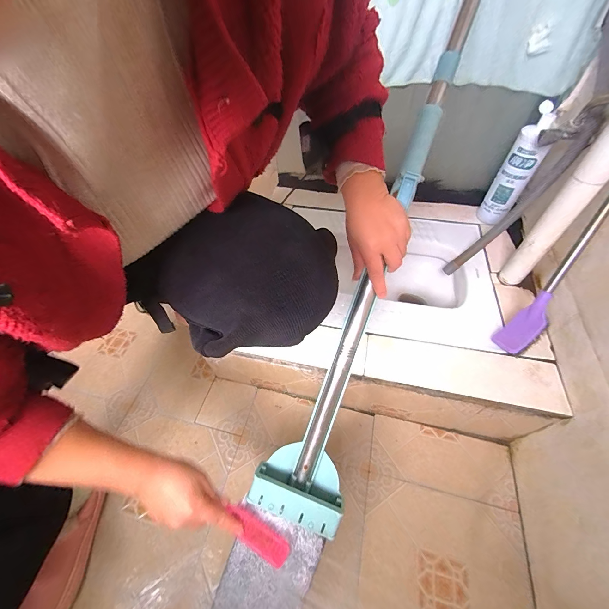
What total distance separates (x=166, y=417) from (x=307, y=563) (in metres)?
0.47

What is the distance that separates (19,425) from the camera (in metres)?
0.29

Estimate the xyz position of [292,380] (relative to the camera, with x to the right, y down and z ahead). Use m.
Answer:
(-0.028, 0.172, 0.630)

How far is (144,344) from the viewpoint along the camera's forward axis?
31.88 inches

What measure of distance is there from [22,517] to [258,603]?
0.38 m

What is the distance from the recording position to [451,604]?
1.583ft

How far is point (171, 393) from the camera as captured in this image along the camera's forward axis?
2.377 ft

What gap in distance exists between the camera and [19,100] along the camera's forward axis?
0.13 meters

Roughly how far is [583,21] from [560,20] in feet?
0.13

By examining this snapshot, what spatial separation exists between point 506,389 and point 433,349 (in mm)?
138

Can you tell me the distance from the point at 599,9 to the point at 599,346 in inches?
25.01

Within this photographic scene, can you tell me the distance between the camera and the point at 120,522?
0.56m

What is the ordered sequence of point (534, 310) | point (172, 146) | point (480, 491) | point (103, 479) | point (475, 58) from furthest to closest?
point (475, 58)
point (480, 491)
point (534, 310)
point (103, 479)
point (172, 146)

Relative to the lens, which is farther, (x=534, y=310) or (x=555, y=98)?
(x=555, y=98)

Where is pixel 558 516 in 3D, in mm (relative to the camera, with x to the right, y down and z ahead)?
(436, 364, 476)

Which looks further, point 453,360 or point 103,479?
point 453,360

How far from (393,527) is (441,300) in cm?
56.7

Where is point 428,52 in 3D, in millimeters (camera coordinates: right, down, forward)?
(279, -567, 625)

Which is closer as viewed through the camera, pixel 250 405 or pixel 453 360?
pixel 453 360

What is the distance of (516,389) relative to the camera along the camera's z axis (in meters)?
0.50

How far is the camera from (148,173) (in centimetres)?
21.7

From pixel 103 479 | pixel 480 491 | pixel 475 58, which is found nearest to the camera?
pixel 103 479

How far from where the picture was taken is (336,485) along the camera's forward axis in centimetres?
40.4
